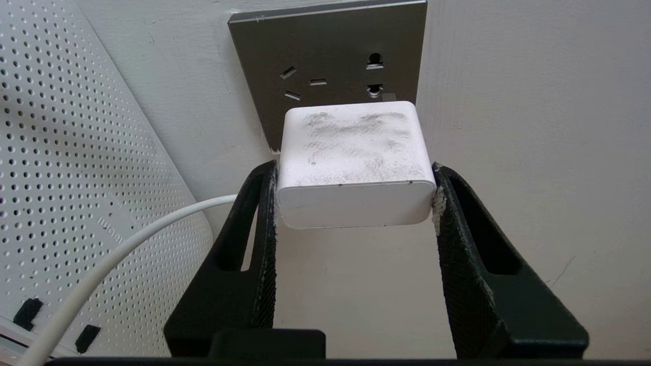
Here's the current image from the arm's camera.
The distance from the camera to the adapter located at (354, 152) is 12.4 cm.
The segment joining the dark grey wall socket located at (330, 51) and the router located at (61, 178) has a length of 12.4 cm.
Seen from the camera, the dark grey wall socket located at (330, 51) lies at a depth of 14.1 cm.
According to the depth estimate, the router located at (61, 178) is 13.7 cm from the camera.
